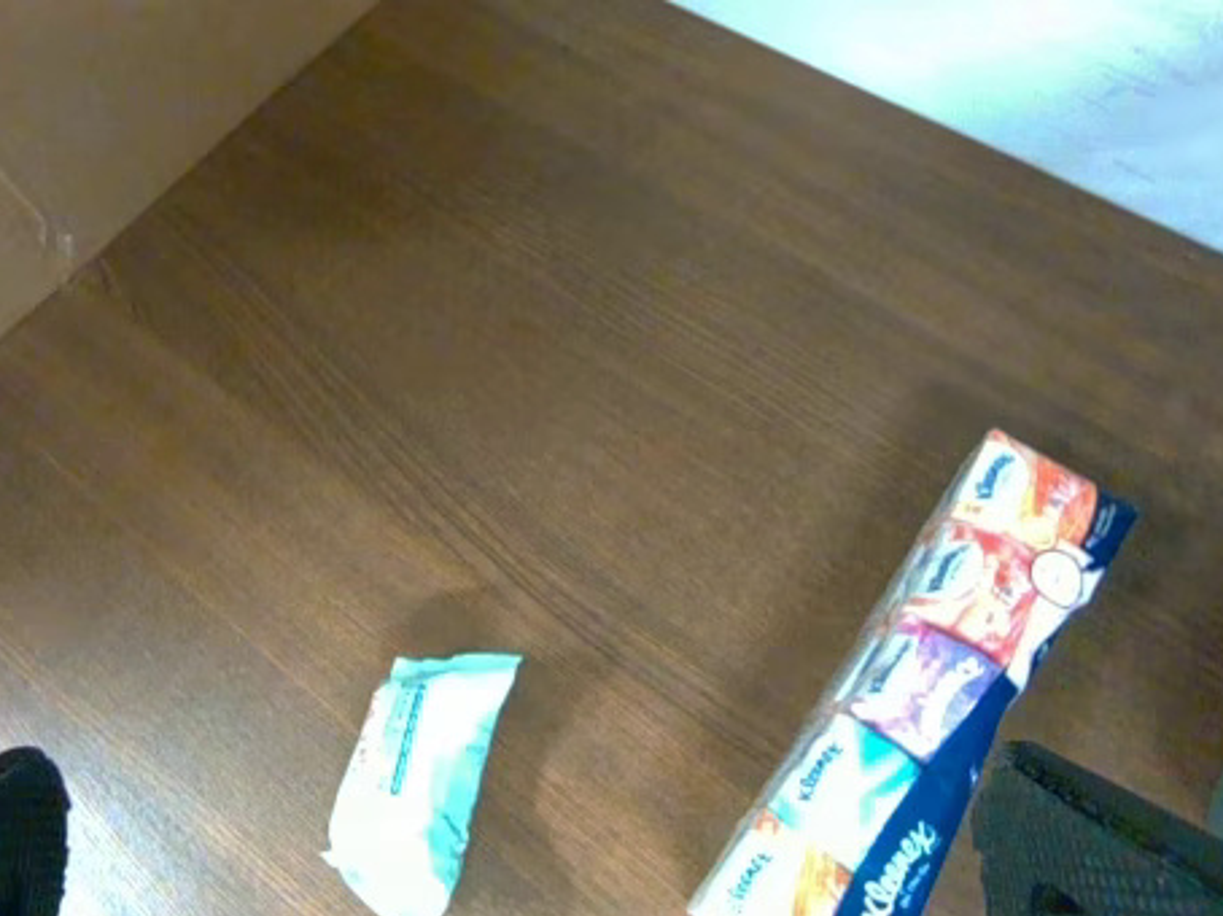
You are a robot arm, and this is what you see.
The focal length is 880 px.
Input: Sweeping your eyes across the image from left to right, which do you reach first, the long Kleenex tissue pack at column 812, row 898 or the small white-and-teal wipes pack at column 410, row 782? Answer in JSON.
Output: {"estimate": "the small white-and-teal wipes pack"}
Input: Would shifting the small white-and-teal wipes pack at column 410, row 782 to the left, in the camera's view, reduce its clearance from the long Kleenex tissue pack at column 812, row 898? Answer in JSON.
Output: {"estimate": "no"}
